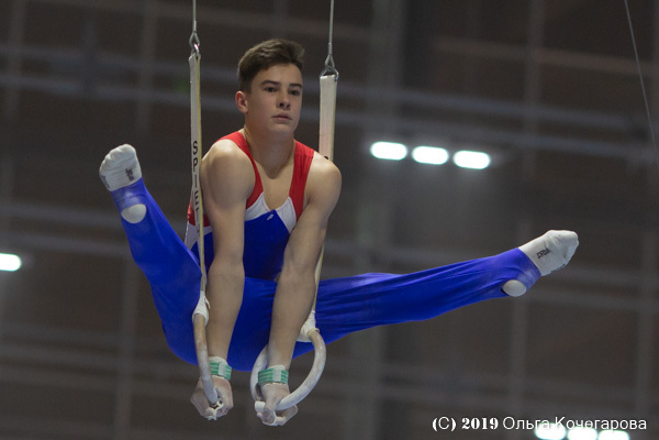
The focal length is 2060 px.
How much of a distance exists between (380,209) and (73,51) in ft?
9.25

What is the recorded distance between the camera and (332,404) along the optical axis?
17641 millimetres

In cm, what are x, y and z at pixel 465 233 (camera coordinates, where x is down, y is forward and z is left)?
(12, 1777, -117)

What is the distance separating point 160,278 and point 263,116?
719mm

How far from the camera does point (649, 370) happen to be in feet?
60.5

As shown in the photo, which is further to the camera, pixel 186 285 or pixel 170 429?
pixel 170 429

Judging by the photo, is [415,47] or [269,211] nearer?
[269,211]

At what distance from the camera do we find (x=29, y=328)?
55.2 feet

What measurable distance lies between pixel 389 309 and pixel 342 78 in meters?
10.5

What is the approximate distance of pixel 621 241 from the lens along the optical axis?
18.8 meters

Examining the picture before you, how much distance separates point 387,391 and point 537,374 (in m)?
1.92

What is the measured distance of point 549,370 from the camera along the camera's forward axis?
60.0 ft

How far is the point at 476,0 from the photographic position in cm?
1830

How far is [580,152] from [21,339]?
5.14 m

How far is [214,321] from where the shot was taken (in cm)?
663

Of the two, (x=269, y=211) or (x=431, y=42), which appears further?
(x=431, y=42)

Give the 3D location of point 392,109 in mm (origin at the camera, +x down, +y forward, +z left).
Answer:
(-906, 16937, -518)

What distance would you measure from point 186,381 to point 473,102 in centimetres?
339

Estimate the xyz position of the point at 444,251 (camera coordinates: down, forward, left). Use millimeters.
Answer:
(267, 17609, -979)

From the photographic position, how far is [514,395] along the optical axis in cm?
1789

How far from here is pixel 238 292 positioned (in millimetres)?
6695
